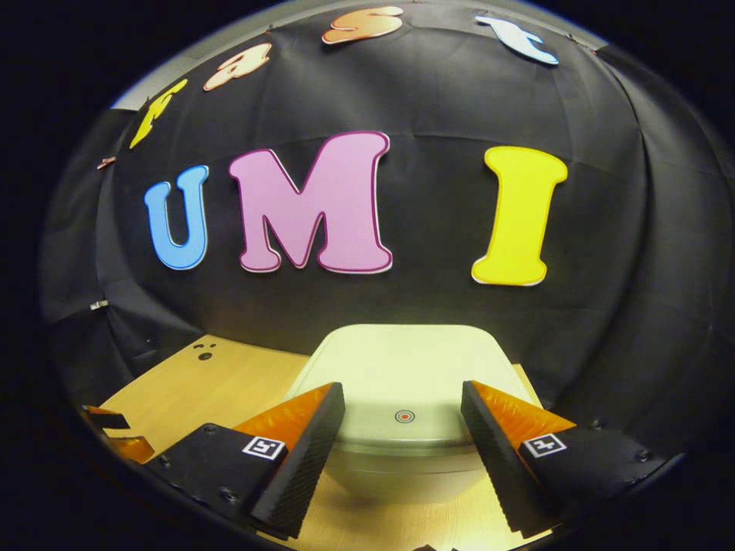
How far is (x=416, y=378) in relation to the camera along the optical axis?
0.645 feet

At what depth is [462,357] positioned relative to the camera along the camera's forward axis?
223mm

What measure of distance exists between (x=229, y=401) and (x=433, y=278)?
2.021 feet

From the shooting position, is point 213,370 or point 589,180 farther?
point 213,370

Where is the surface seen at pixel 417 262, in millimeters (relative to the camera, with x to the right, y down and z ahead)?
(94, -27, 454)

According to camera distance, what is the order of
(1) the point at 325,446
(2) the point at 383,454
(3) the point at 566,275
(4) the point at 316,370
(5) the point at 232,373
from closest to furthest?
(1) the point at 325,446, (2) the point at 383,454, (4) the point at 316,370, (3) the point at 566,275, (5) the point at 232,373

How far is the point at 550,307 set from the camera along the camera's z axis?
16.82 inches

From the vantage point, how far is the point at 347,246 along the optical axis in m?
0.47

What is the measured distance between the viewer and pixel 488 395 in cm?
11.4

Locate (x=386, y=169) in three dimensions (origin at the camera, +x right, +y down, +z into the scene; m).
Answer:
(0.027, -0.211, 0.392)

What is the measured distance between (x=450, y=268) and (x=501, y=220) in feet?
0.47

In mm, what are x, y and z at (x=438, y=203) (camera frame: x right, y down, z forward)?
(120, -143, 397)

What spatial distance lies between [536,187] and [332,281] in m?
0.45

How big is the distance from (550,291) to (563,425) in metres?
0.46

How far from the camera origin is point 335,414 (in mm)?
126

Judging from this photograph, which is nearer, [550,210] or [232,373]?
[550,210]

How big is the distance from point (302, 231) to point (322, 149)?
18.7 cm

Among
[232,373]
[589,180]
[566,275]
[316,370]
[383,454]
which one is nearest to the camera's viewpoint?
[383,454]

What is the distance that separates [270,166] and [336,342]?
16.06 inches

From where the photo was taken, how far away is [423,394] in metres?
0.17

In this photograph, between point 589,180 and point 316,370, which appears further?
point 589,180

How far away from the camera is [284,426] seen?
89 millimetres

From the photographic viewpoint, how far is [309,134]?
39.3cm
